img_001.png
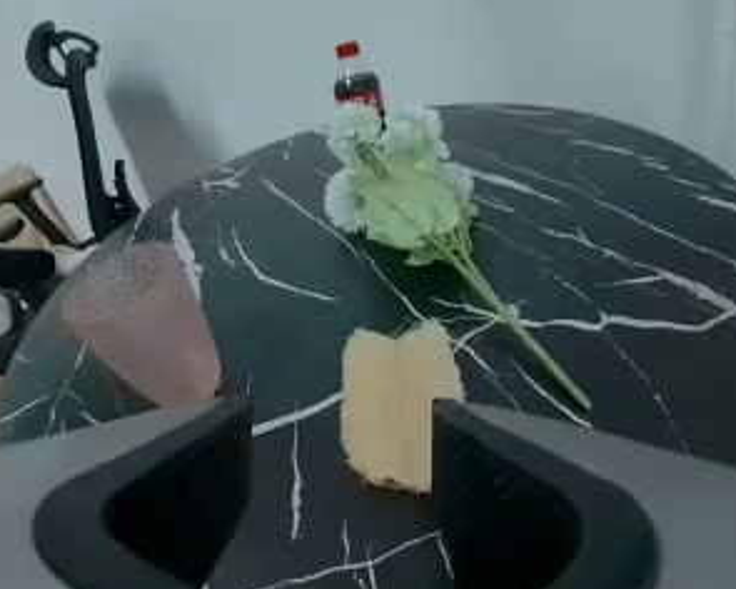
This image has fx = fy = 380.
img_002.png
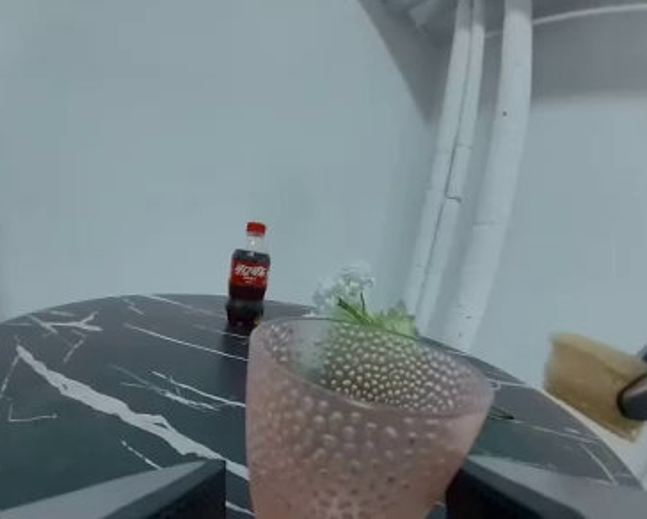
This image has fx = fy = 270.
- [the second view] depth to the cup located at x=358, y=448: 45 millimetres
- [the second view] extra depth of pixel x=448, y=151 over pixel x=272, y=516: 693 millimetres
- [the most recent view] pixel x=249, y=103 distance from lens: 798 millimetres
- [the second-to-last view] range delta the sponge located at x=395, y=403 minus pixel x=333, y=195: -153 millimetres
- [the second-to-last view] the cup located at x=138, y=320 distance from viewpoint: 207 millimetres
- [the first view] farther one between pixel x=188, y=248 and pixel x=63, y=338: Pixel x=188, y=248
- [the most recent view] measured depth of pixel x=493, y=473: 47 millimetres
